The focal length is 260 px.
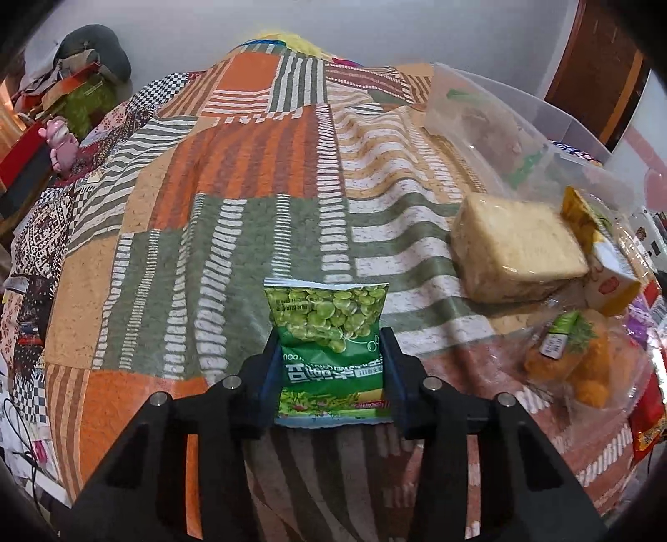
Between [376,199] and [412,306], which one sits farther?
[376,199]

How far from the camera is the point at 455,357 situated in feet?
0.364

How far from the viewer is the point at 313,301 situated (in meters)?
0.106

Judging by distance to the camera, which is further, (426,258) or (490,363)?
(426,258)

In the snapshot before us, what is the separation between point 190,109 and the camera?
13.16 inches

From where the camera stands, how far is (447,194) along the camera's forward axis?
0.558ft

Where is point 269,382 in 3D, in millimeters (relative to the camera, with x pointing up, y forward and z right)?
(-39, 80, -22)

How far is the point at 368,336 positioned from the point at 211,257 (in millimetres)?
94

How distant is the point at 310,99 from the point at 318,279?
0.389 m

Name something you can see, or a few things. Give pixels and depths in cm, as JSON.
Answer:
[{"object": "wrapped cake block", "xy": [512, 254], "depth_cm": 9.8}]

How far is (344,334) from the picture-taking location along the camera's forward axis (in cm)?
10.3

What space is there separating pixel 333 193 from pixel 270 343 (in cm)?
11.9

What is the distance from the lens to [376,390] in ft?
0.311

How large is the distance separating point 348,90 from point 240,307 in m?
0.440

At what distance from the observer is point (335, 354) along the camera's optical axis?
10.0 centimetres

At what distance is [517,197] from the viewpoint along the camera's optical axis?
13.0 cm

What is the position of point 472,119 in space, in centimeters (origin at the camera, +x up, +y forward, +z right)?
(11.8, 15.5, 10.8)

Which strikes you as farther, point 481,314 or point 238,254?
point 238,254
